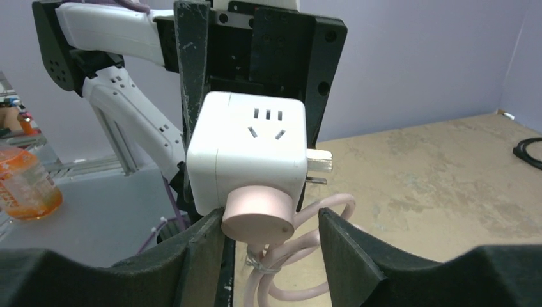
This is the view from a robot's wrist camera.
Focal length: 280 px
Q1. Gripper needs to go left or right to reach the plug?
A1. left

